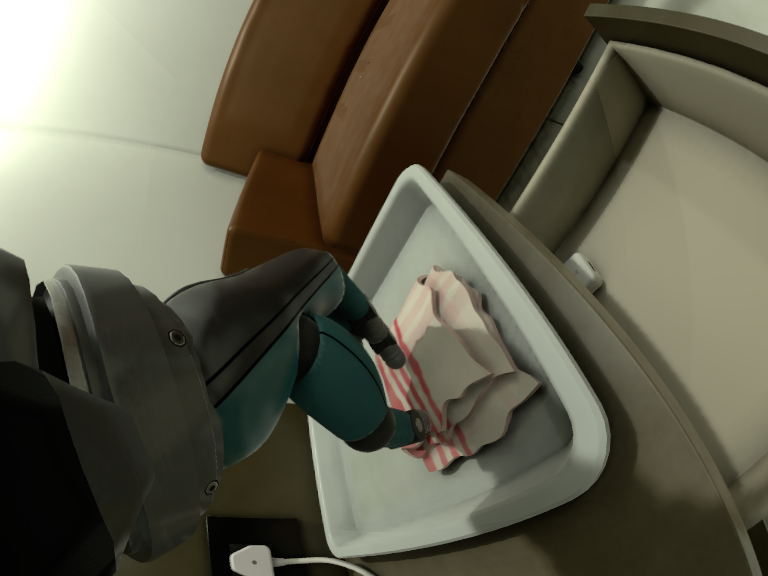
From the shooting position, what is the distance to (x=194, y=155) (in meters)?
1.04

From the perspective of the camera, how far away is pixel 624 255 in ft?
0.74

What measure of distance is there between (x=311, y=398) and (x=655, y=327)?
26.7cm

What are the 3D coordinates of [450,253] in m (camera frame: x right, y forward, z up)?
(0.050, 0.228, 0.026)

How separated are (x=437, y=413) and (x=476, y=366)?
4.0cm

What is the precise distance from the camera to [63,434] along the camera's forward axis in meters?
0.02

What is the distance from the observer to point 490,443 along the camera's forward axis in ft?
0.52

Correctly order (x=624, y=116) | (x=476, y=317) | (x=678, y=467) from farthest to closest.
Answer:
(x=624, y=116)
(x=476, y=317)
(x=678, y=467)

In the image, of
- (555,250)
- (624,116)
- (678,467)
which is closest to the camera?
(678,467)

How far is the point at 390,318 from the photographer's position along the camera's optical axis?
289 mm

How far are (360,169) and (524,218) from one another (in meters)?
0.37

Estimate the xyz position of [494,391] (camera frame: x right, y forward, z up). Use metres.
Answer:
(0.059, 0.153, -0.056)

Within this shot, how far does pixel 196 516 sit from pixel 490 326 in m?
0.16

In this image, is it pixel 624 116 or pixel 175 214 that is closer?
pixel 624 116

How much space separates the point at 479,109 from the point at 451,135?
0.09 m

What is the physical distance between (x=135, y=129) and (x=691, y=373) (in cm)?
164.5

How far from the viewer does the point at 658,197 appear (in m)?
0.19

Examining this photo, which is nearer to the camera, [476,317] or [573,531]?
[573,531]

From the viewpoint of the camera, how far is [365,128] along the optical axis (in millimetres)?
535

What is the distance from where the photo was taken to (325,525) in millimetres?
263

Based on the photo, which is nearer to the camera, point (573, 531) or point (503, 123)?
point (573, 531)

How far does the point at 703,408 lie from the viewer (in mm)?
132

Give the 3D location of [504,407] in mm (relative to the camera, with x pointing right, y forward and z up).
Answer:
(63, 145, -62)
